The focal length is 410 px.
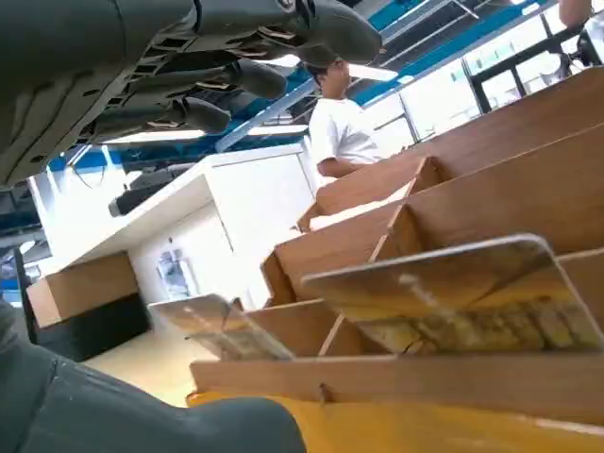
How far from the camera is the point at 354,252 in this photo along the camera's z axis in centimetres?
23.7

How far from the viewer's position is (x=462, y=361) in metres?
0.109

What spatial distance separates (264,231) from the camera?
55.5 cm

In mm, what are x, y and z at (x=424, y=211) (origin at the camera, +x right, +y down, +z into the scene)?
(61, -7, 208)

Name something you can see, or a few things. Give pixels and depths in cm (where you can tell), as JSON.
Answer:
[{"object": "wooden box", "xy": [487, 188], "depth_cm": 18.8}, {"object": "yellowish card", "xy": [460, 301]}, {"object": "white cabinet", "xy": [251, 217], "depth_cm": 54.8}, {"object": "white shirt", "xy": [341, 127]}]

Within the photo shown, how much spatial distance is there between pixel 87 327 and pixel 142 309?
5.47 inches

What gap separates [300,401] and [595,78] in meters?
0.189

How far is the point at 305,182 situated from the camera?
2.063 feet

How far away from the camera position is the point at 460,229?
19.9 centimetres

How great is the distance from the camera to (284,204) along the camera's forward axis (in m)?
0.590

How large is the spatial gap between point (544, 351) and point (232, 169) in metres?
0.488

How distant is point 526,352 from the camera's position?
3.91 inches

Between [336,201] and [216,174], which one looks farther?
[216,174]

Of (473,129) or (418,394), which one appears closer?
(418,394)

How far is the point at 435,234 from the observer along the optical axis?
207 mm

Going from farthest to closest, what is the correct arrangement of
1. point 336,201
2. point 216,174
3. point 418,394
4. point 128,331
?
1. point 128,331
2. point 216,174
3. point 336,201
4. point 418,394

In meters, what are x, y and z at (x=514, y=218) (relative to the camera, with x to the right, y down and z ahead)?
(0.094, -0.003, 0.184)
